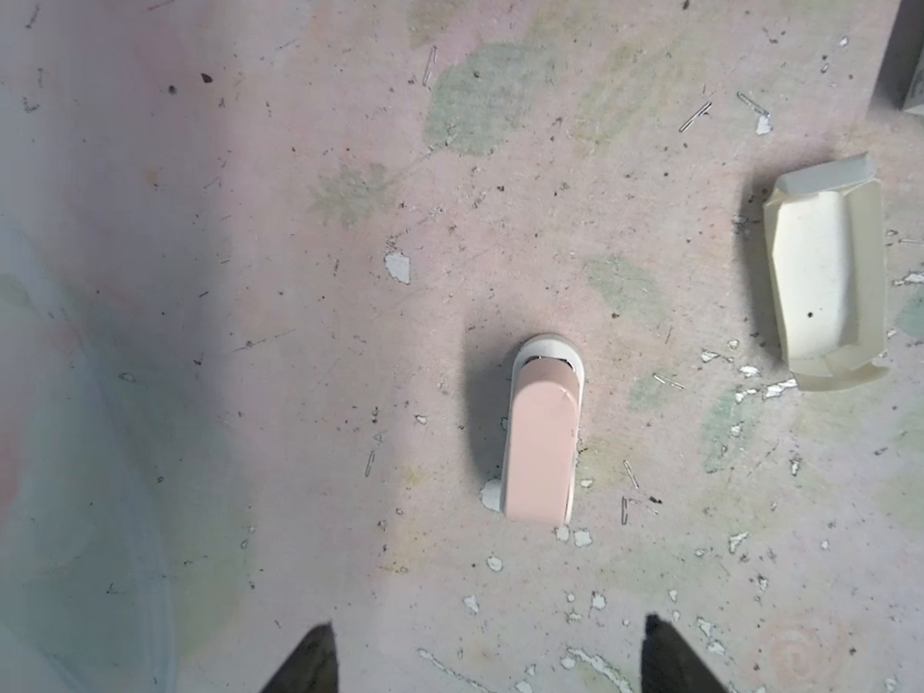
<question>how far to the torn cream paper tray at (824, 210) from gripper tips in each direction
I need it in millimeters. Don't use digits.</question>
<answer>Right: one hundred eleven millimetres, then up: forty-eight millimetres, then forward: one hundred six millimetres.</answer>
